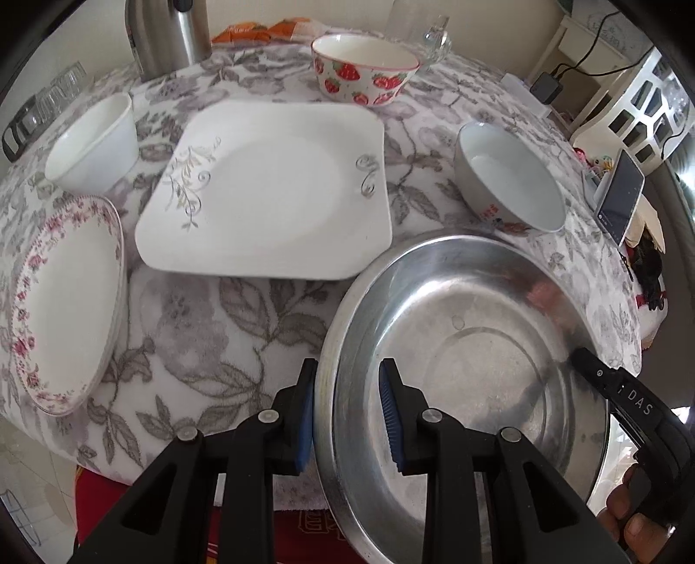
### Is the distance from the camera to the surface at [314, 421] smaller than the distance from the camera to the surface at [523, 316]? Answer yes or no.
Yes

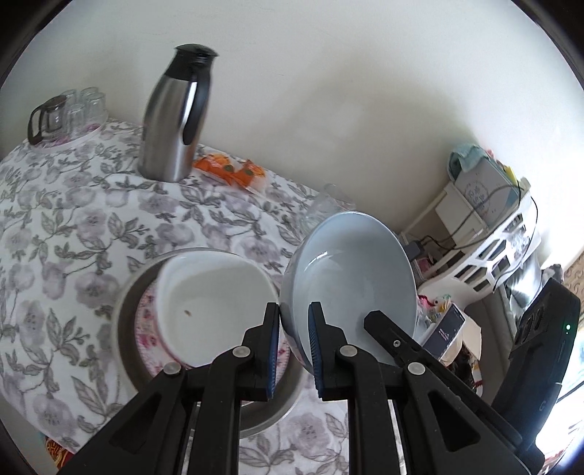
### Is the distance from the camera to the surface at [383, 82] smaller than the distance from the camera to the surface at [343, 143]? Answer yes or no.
Yes

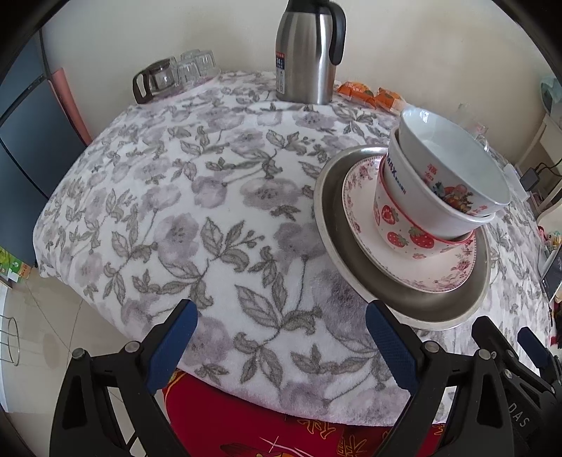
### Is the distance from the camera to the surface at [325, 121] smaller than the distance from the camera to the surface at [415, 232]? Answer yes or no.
No

